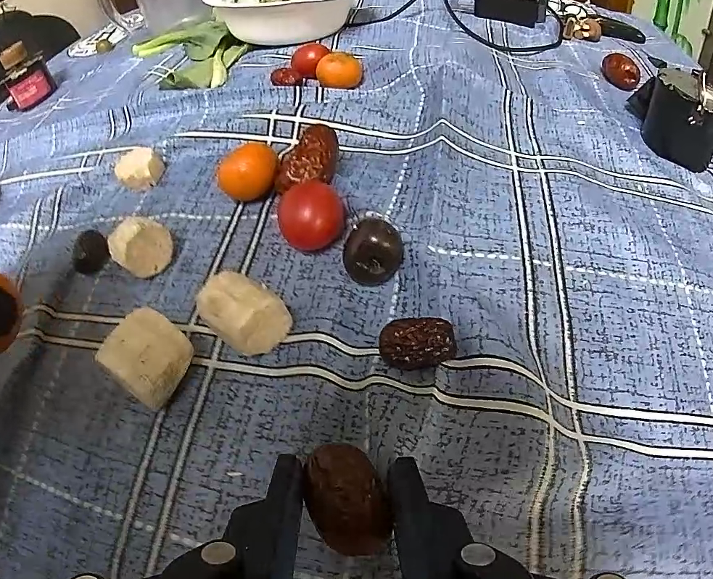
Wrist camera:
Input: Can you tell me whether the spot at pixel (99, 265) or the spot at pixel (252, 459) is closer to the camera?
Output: The spot at pixel (252, 459) is nearer.
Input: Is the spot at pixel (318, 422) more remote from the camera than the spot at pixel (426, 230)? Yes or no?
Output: No.
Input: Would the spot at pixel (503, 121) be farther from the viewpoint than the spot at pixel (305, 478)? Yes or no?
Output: Yes.
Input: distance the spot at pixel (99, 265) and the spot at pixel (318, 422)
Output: roughly 153 mm
